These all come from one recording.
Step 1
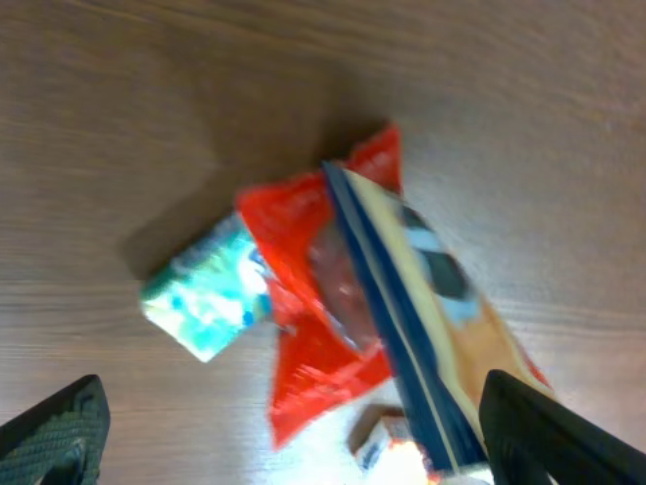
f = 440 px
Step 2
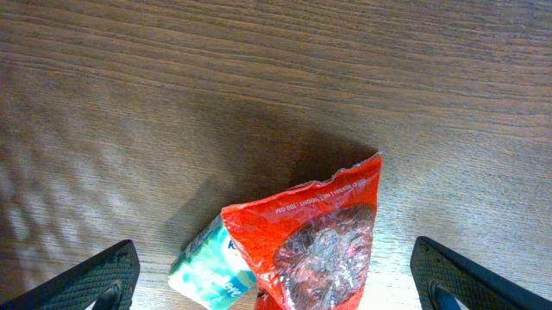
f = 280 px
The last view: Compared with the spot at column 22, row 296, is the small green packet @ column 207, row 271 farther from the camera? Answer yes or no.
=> yes
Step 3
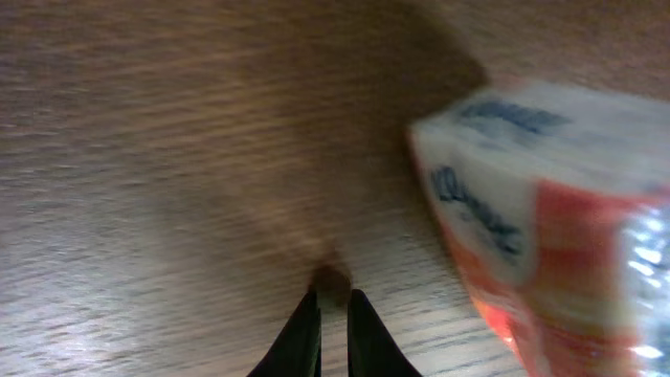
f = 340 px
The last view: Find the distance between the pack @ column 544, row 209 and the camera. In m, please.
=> 0.053
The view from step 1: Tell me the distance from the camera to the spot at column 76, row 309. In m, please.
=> 0.235
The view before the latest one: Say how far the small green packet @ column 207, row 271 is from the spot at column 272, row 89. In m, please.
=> 0.134
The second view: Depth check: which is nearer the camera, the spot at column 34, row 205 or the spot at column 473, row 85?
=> spot at column 473, row 85
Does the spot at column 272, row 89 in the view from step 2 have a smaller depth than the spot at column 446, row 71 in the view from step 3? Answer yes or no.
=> no
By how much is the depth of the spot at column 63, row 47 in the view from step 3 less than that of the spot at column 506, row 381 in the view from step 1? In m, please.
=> 0.024
